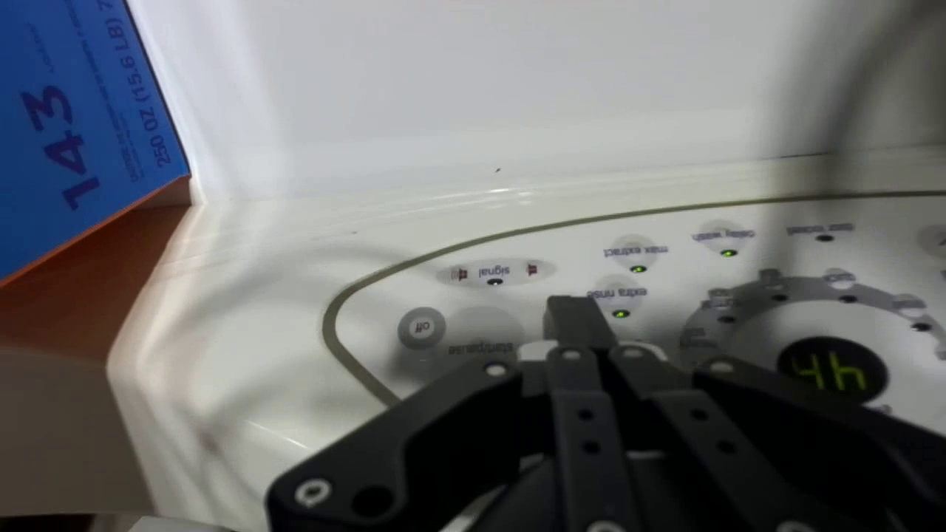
How wide is the small grey round button @ 422,327 where the fingers would close on it?

19 mm

